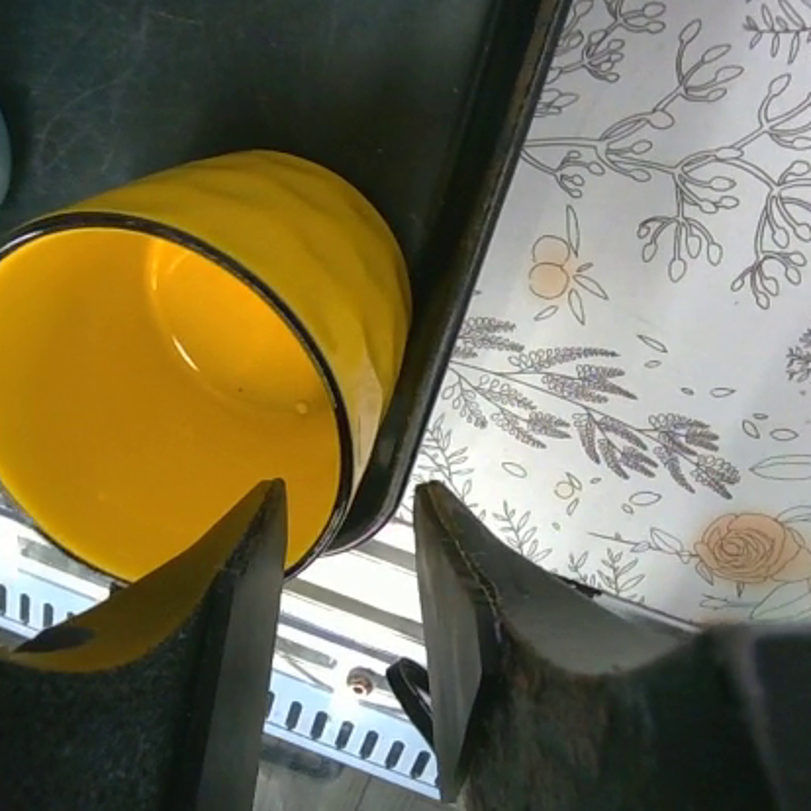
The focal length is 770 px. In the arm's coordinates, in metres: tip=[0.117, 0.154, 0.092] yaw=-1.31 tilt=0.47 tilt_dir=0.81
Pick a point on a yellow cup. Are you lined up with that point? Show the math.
Yellow cup: pixel (179, 341)
Where the gripper would land: (350, 496)
Error right in the picture ~ -0.066 m
Error up in the picture ~ 0.001 m
Picture right, in the arm's axes = (cos(yaw), sin(yaw)) = (cos(-1.31), sin(-1.31)) = (0.258, -0.966)
Picture up, in the arm's axes = (-sin(yaw), cos(yaw)) = (0.966, 0.258)
Move = error right * picture right + error up * picture up = -0.066 * (0.258, -0.966) + 0.001 * (0.966, 0.258) = (-0.016, 0.064) m
New position = tip + move = (0.117, 0.154) + (-0.016, 0.064) = (0.101, 0.218) m
Distance to move = sqrt((-0.016)**2 + 0.064**2) = 0.066 m
Lined up (within 0.02 m)? 0.066 >= 0.02, so no
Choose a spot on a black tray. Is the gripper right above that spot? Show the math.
Black tray: pixel (375, 49)
Where the gripper would land: (350, 496)
Error right in the picture ~ -0.016 m (measured in the arm's xy plane; from this camera angle, the point appears right of the landing spot)
Error up in the picture ~ 0.076 m
Picture right, in the arm's axes = (cos(yaw), sin(yaw)) = (cos(-1.31), sin(-1.31)) = (0.258, -0.966)
Picture up, in the arm's axes = (-sin(yaw), cos(yaw)) = (0.966, 0.258)
Move = error right * picture right + error up * picture up = -0.016 * (0.258, -0.966) + 0.076 * (0.966, 0.258) = (0.069, 0.035) m
New position = tip + move = (0.117, 0.154) + (0.069, 0.035) = (0.186, 0.189) m
Distance to move = sqrt(0.069**2 + 0.035**2) = 0.077 m
Lined up (within 0.02 m)? 0.077 >= 0.02, so no
